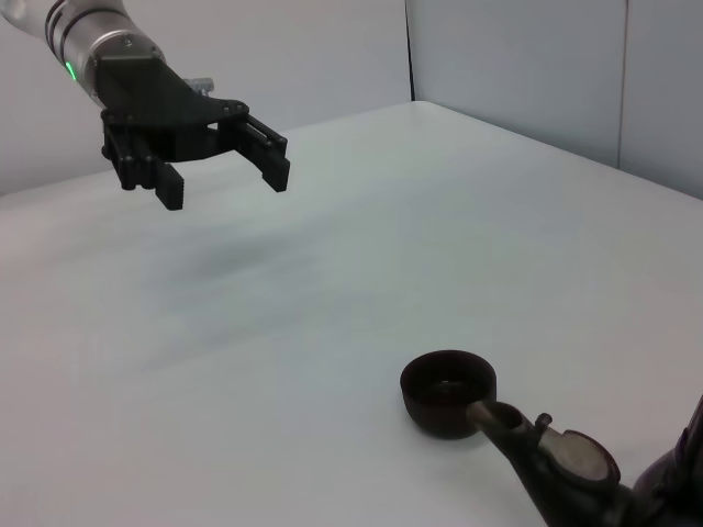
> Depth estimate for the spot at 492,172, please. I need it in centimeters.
69.0 centimeters
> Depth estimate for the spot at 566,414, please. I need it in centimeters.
36.5 centimeters
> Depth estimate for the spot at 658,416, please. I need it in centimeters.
35.6 centimeters
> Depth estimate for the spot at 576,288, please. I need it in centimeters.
47.7 centimeters
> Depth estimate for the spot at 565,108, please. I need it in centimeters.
70.8 centimeters
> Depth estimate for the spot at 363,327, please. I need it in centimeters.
46.1 centimeters
